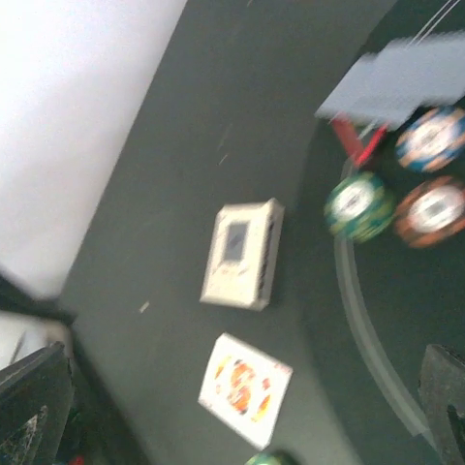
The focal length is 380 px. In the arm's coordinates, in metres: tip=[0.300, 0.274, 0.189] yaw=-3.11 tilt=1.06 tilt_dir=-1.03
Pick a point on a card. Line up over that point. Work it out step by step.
Card: at (246, 382)
Where the gripper would land: (451, 384)
Offset right in the picture ≈ -0.161 m
Offset up in the picture ≈ 0.006 m
Picture right, in the arm's axes = (cos(yaw), sin(yaw)) = (cos(-3.11), sin(-3.11)) = (-1.000, -0.032)
Picture up, in the arm's axes = (-sin(yaw), cos(yaw)) = (0.032, -1.000)
Move = offset right * picture right + offset up * picture up = -0.161 * (-1.000, -0.032) + 0.006 * (0.032, -1.000) = (0.161, -0.001) m
Target = tip + move = (0.300, 0.274) + (0.161, -0.001) = (0.461, 0.273) m
Length of the move = sqrt(0.161^2 + (-0.001)^2) = 0.161 m
Lined up to begin with (within 0.02 m)? 0.161 >= 0.02, so no
